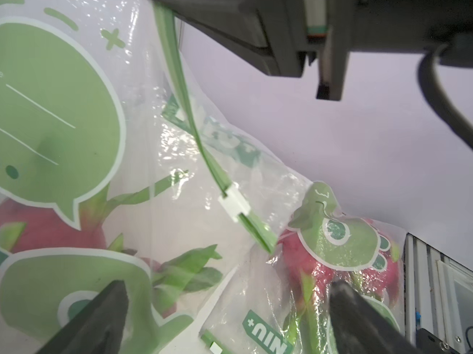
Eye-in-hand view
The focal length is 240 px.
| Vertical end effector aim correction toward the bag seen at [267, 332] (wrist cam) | Down |
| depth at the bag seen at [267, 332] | 31.8 cm |
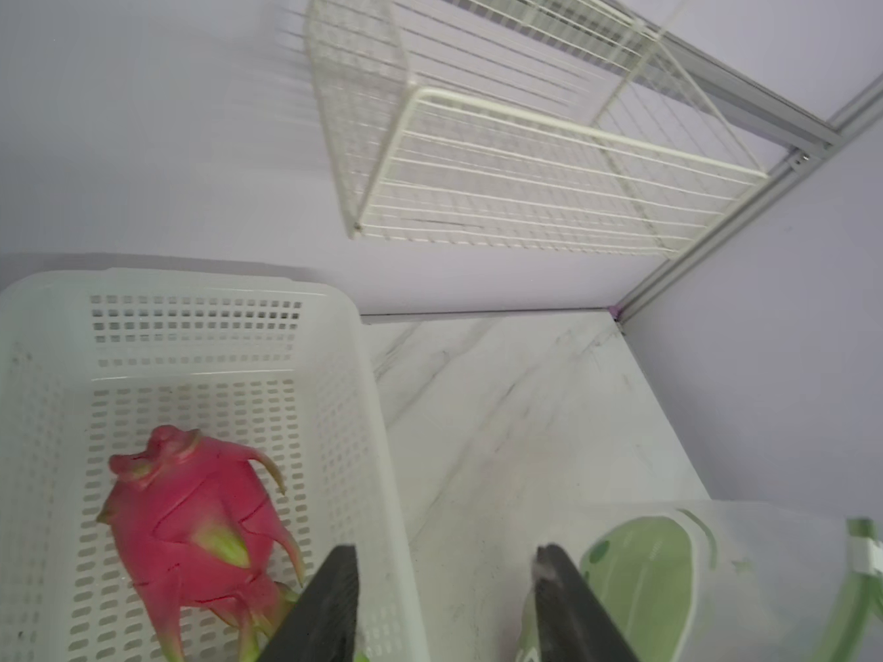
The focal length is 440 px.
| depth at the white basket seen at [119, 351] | 39.3 cm |
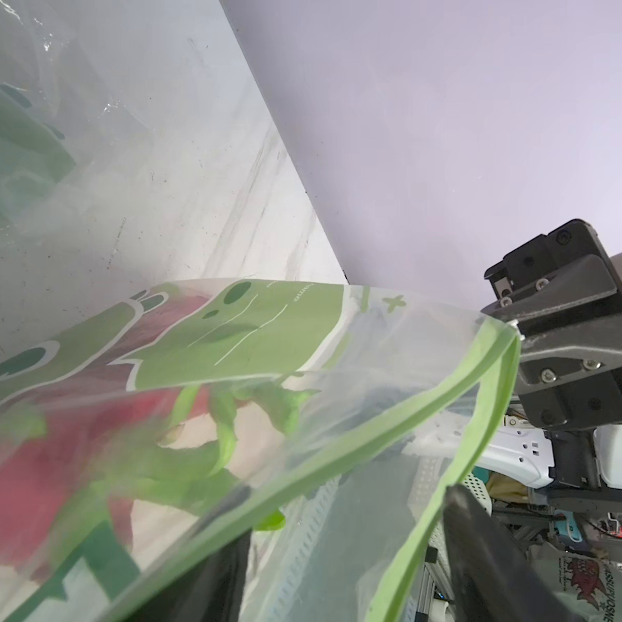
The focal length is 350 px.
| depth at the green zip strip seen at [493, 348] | 13.2 cm |
